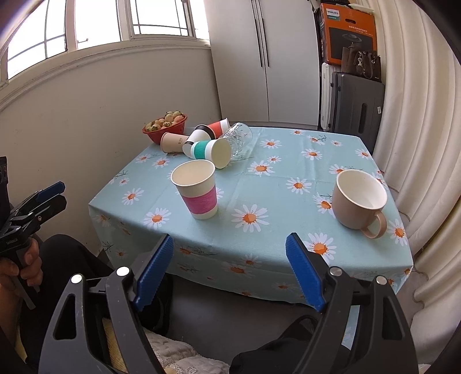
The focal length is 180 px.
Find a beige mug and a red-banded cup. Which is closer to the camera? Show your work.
Beige mug: pixel (360, 199), depth ≈ 27.1 cm
Red-banded cup: pixel (192, 178), depth ≈ 30.8 cm
Compare the depths: 27.1 < 30.8
Answer: beige mug
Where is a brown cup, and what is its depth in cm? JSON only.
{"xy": [172, 143], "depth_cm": 51.8}
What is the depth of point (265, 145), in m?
0.514
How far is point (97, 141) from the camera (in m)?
0.638
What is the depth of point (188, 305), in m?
0.551
